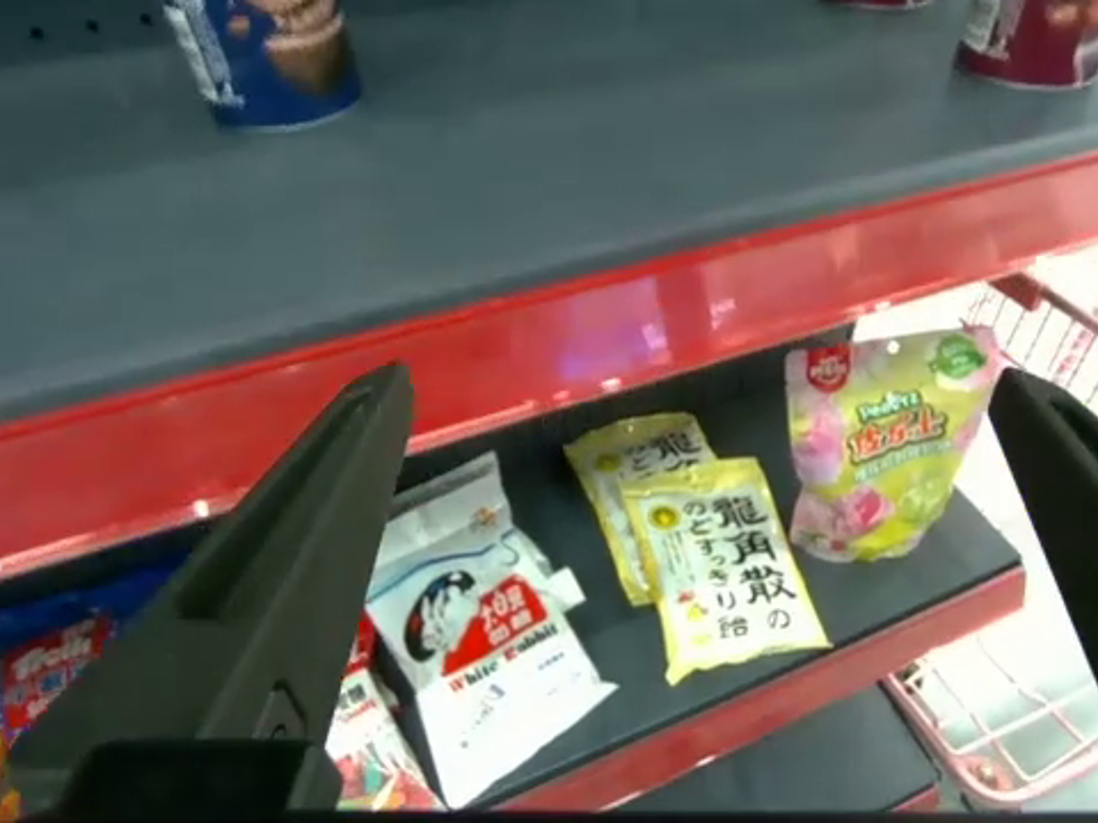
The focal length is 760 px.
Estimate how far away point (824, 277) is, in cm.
27.4
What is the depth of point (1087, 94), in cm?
33.8
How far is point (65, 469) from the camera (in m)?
0.204
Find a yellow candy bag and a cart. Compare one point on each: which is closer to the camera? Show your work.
Yellow candy bag: at (735, 606), depth ≈ 60.1 cm
Cart: at (1005, 707), depth ≈ 101.1 cm
Compare the depths: 60.1 < 101.1
Closer to the camera: yellow candy bag
